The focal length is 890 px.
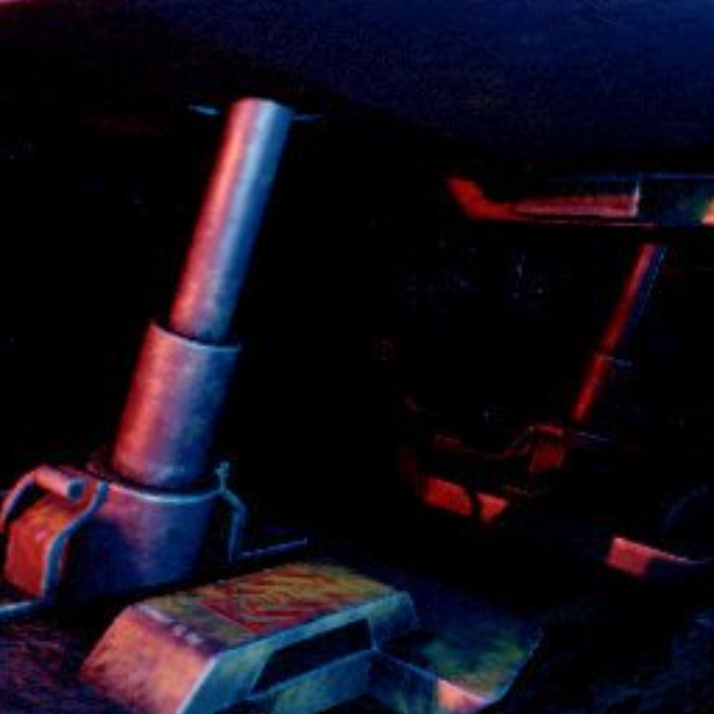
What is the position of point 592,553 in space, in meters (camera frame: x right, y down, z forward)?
(1.18, 0.97, 4.24)

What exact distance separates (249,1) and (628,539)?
3198 millimetres

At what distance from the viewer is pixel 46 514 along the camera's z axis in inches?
109

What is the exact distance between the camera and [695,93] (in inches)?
84.6

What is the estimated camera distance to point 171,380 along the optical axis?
273 centimetres

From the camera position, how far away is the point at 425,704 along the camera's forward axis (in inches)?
101

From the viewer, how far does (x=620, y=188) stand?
13.2 feet

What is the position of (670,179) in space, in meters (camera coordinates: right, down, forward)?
(1.46, -0.82, 3.94)

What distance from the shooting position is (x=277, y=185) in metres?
5.86

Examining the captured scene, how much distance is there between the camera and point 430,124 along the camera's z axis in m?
2.61

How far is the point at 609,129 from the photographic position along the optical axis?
99.7 inches

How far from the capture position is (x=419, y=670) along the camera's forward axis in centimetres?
257

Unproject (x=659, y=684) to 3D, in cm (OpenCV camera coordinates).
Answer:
(109, 118, 301)
